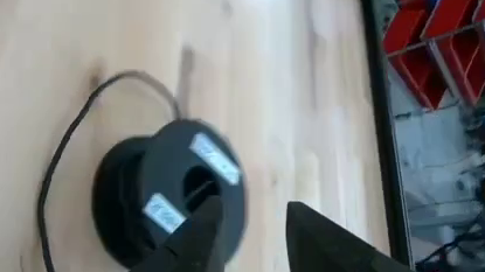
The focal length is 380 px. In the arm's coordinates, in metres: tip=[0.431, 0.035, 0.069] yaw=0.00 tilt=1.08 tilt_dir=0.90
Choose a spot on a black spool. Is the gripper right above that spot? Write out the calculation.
Black spool: at (168, 169)
Where the gripper would land: (133, 236)
Gap right in the image ≈ 0.002 m
Gap up in the image ≈ 0.024 m
Image right, in the arm's axes = (cos(yaw), sin(yaw)) = (cos(0.00), sin(0.00)) = (1.000, 0.000)
Image up, in the arm's axes = (-sin(yaw), cos(yaw)) = (0.000, 1.000)
Move = gap right · image right + gap up · image up = 0.002 · (1.000, 0.000) + 0.024 · (0.000, 1.000) = (0.002, 0.024) m
Target = tip + move = (0.431, 0.035) + (0.002, 0.024) = (0.433, 0.059) m
Length of the move = √(0.002² + 0.024²) = 0.024 m
Lined up (within 0.02 m)? 0.024 ≥ 0.02, so no
